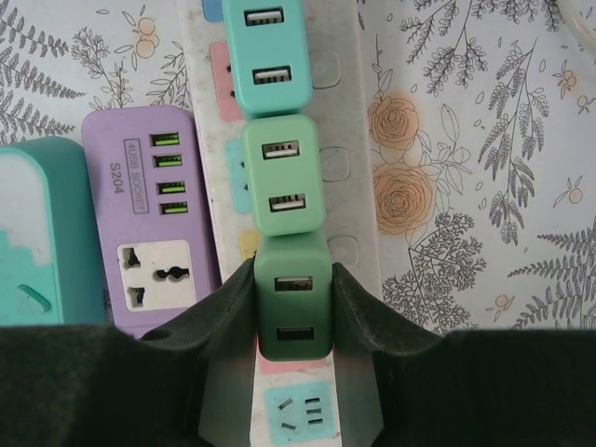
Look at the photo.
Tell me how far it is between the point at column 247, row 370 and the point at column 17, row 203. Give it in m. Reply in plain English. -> In the real scene, the point at column 247, row 370 and the point at column 17, row 203 are separated by 0.126 meters, point to point.
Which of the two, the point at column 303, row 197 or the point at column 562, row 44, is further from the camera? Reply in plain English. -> Measured from the camera, the farther of the point at column 303, row 197 and the point at column 562, row 44 is the point at column 562, row 44.
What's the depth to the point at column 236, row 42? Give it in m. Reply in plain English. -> The point at column 236, row 42 appears at a camera distance of 0.116 meters.
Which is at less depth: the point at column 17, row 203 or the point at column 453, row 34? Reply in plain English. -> Comparing the point at column 17, row 203 with the point at column 453, row 34, the nearer to the camera is the point at column 17, row 203.
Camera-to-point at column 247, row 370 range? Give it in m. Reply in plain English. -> The camera is separated from the point at column 247, row 370 by 0.092 meters.
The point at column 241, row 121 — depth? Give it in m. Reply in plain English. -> The point at column 241, row 121 lies at roughly 0.163 meters from the camera.
